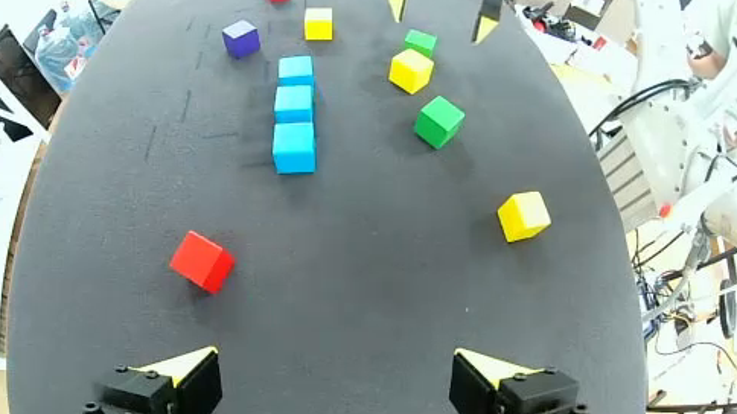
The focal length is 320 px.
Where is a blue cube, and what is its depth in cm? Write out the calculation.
Position in the image: (294, 145)
Opposite edges: (273, 147), (314, 147)
Size in pixels = 314 - 273 = 41 px
True size ≈ 3.1 cm
Distance from the camera = focal length * true size / size in pixels = 320 * 3.1 / 41 = 24.2 cm
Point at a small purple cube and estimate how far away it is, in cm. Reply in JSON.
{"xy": [239, 35], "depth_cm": 28.4}
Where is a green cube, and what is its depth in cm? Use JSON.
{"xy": [439, 119], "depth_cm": 24.6}
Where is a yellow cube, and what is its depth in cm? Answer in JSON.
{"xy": [524, 218], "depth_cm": 21.5}
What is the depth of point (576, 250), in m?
0.239
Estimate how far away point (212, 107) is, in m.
0.285
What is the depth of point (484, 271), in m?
0.232
